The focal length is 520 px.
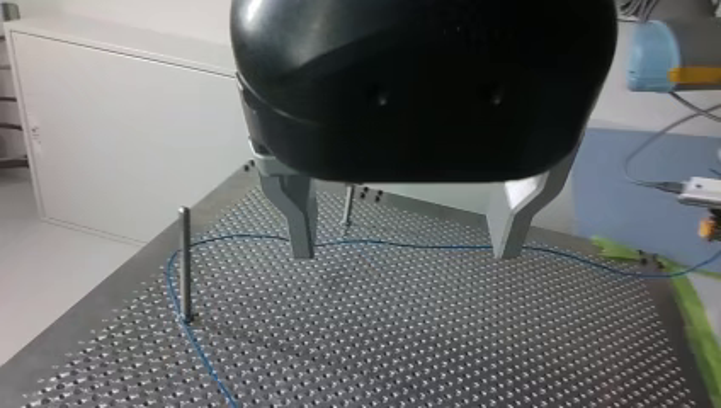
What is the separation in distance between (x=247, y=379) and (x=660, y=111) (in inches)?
55.23

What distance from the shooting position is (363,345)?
0.645 m

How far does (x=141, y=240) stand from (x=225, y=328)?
1382mm

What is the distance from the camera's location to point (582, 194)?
1.164 meters

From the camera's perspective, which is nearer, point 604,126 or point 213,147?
point 604,126

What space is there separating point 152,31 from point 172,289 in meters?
1.358

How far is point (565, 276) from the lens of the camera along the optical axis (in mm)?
860

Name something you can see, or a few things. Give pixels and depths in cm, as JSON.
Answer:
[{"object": "white cabinet", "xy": [119, 145], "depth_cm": 169.0}]

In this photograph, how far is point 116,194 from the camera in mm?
1790

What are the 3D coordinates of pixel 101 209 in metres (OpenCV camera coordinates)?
(-0.940, -0.036, 1.838)

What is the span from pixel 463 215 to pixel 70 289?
1306 mm

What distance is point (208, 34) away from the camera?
1.708m

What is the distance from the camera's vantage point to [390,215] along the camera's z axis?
0.951m

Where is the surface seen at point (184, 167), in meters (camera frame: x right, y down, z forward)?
(-0.589, -0.171, 1.677)

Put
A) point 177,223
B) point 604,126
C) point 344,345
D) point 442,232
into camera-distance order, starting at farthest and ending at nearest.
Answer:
1. point 604,126
2. point 442,232
3. point 177,223
4. point 344,345

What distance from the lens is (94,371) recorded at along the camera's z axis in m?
0.552

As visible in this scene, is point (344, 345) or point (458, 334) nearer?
point (344, 345)

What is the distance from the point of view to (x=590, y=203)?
1140mm
